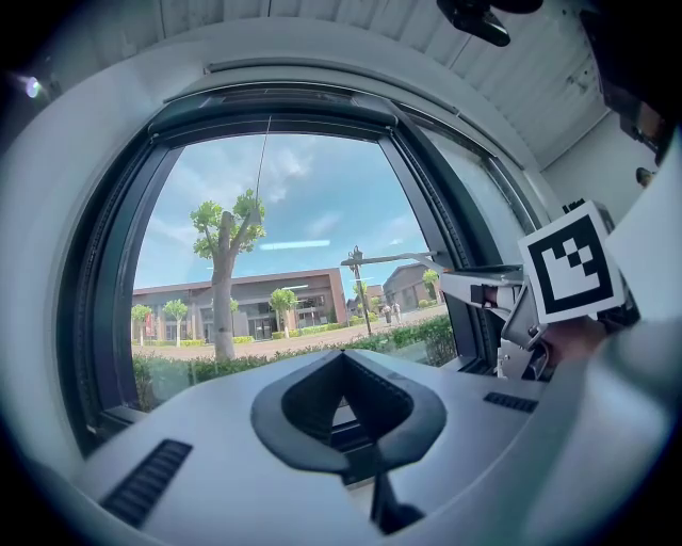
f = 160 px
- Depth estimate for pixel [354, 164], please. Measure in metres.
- 0.443m
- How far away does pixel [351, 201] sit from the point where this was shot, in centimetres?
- 39.7cm
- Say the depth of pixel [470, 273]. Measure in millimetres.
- 156mm
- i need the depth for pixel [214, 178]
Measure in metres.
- 0.323m
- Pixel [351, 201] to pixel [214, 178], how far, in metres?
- 0.370m
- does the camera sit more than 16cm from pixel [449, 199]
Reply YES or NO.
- YES
